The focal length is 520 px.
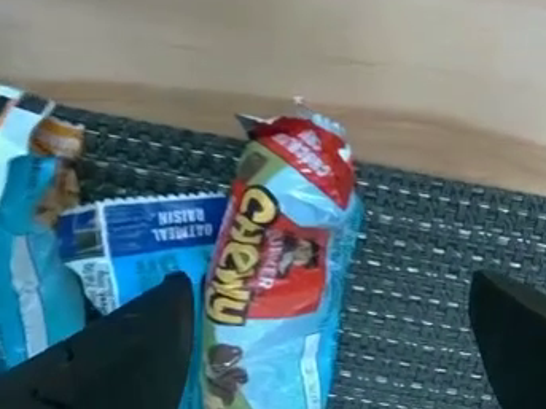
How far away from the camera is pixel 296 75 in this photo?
0.411ft

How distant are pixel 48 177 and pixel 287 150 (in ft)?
0.173

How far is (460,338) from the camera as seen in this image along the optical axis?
0.144 m

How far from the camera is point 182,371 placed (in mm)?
96

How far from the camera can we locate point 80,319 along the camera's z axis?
0.427 ft

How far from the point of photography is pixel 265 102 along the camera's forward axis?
12.8 cm

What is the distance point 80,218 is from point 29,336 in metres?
0.031

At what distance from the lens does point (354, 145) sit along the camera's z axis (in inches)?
5.10

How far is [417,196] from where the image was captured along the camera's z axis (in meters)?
0.132

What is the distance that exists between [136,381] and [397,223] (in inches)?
3.26

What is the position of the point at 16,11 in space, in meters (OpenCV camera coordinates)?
(-0.061, -0.046, 0.126)

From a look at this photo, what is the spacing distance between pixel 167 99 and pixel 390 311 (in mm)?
82

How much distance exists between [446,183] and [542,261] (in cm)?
3.5

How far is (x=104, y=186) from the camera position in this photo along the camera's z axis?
13.7cm

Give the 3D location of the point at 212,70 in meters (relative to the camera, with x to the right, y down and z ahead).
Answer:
(-0.014, -0.032, 0.127)

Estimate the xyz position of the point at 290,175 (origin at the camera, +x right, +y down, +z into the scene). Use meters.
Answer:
(0.004, -0.006, 0.113)

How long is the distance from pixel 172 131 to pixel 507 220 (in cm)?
8.9

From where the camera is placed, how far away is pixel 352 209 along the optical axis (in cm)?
11.8

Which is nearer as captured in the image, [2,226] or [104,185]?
[2,226]
